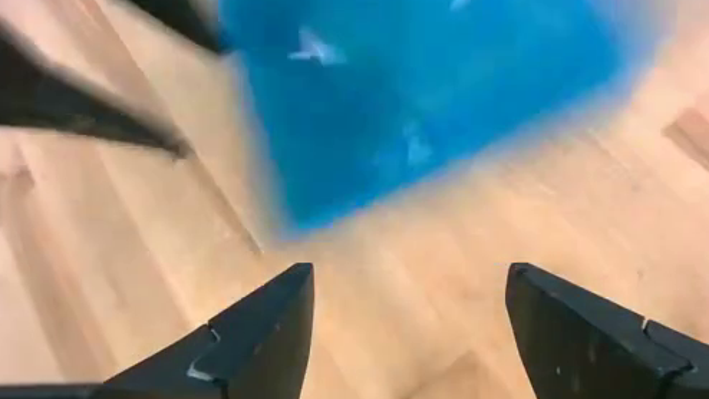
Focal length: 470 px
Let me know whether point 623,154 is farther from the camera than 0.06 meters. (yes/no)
yes
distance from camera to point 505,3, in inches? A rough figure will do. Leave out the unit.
6
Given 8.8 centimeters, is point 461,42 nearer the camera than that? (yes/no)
no
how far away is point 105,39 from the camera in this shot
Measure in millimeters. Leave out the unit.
242
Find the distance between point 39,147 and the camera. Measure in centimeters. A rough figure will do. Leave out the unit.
25
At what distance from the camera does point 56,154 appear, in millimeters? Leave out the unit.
243
